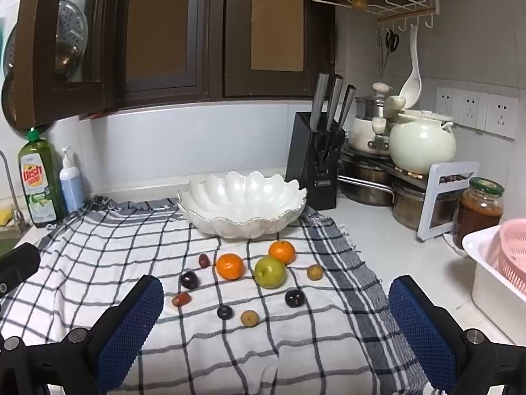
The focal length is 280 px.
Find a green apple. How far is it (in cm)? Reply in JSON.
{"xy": [271, 273], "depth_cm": 38.8}
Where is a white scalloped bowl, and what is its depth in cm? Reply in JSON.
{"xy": [236, 206], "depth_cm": 66.8}
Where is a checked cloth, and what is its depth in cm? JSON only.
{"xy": [325, 384], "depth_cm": 24.1}
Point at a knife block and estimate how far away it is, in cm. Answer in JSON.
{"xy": [315, 176], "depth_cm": 64.7}
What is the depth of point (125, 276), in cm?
40.4
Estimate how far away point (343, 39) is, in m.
0.741
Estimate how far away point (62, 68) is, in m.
0.453
